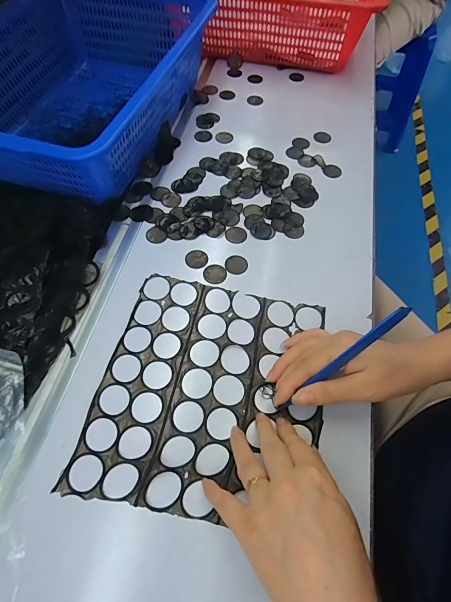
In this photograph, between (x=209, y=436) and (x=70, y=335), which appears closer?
(x=209, y=436)

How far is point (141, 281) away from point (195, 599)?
0.301 meters

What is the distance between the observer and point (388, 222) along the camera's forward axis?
1409 mm

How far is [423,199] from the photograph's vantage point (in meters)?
1.465

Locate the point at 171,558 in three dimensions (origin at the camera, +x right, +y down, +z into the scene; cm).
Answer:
(-4.3, 20.8, 27.4)

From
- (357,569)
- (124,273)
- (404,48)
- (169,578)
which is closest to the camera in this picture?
(357,569)

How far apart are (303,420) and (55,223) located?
364 millimetres

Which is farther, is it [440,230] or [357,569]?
[440,230]

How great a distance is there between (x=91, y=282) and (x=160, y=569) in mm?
288

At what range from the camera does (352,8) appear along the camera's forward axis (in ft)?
1.695

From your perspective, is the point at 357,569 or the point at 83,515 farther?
the point at 83,515

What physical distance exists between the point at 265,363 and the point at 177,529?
166 millimetres

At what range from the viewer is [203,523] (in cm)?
28.6

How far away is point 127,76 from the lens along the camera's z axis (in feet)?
2.022

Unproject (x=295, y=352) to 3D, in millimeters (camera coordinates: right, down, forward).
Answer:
(70, 51, 341)

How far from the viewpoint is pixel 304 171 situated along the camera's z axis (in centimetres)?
50.1

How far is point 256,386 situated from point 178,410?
8.1 centimetres

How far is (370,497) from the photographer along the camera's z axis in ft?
0.979

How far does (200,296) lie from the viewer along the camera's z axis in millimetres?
398

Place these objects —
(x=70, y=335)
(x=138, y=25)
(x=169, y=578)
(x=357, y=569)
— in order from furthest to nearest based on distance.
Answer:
(x=138, y=25) → (x=70, y=335) → (x=169, y=578) → (x=357, y=569)

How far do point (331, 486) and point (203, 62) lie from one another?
725 mm

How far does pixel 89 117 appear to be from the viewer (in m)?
0.559

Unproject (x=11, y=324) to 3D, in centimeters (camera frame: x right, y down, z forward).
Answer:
(-22.7, 2.6, 36.8)
